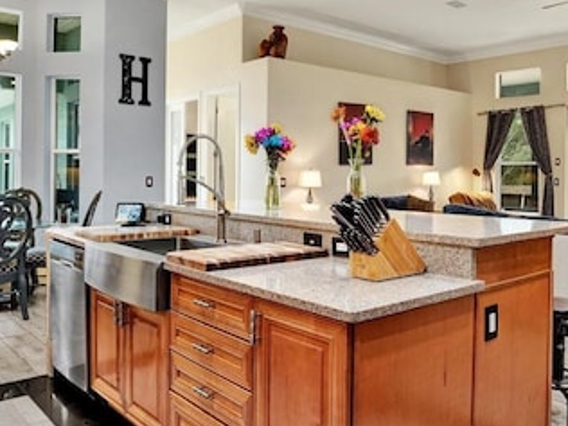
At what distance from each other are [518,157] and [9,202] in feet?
25.1

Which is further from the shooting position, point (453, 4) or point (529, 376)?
point (453, 4)

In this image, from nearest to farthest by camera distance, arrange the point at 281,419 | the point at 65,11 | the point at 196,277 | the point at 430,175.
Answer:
the point at 281,419 → the point at 196,277 → the point at 65,11 → the point at 430,175

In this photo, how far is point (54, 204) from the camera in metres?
7.09

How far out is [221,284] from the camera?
213 centimetres

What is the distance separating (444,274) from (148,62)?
19.3 feet

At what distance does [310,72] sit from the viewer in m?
7.50

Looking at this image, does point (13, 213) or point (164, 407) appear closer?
point (164, 407)

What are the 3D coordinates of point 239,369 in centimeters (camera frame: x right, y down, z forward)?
(-14, 55, 208)

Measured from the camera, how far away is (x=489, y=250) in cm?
206

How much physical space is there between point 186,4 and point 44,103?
2.21m

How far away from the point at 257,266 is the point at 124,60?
17.3 ft

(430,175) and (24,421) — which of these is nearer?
(24,421)

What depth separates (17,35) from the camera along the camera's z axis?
22.7ft

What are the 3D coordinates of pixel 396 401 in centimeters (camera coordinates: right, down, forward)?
(36, 59, 179)

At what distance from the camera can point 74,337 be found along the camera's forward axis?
3406 mm

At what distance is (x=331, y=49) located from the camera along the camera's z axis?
857cm

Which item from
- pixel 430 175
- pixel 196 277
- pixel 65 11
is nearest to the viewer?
pixel 196 277

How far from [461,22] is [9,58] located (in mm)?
5991

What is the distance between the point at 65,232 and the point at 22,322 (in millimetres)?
1875

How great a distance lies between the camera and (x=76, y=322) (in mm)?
3381

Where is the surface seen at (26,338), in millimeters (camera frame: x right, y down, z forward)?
(-1916, 931, 4654)

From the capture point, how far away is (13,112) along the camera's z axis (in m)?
6.96
